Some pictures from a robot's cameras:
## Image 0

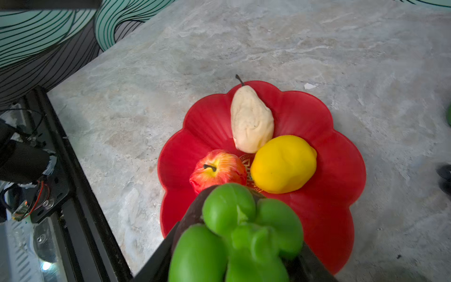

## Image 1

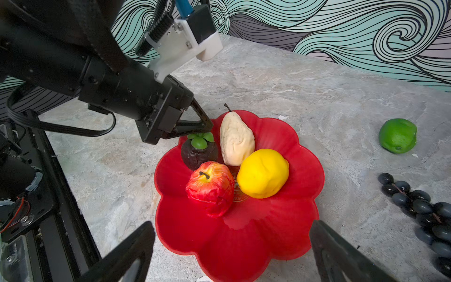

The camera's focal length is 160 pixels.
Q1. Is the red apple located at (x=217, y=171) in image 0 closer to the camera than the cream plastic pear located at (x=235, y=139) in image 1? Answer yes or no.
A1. yes

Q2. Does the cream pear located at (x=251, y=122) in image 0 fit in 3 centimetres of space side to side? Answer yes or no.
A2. no

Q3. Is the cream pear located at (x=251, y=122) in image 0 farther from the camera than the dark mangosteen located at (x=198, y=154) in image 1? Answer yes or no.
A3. no

